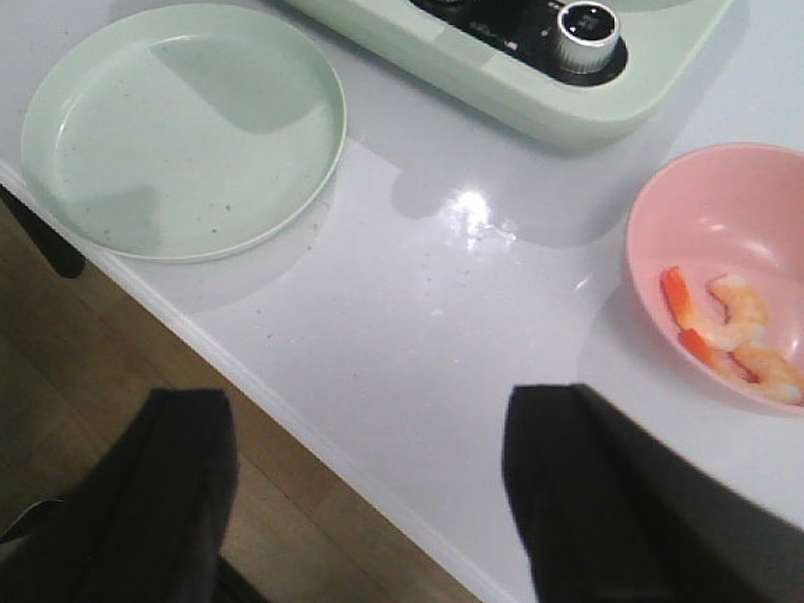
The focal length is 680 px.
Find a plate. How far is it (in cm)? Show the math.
Position in the image: (186, 130)
Endpoints: (22, 132), (344, 132)
Span in pixels = 344 - 22 = 322 px
True span ~ 18.5 cm
Depth = focal length * true span / span in pixels = 680 * 18.5 / 322 = 39.1 cm
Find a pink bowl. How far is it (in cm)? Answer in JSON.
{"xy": [722, 209], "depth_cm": 35.5}
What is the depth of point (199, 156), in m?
0.406
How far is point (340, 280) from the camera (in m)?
0.372
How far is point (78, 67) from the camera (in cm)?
42.7
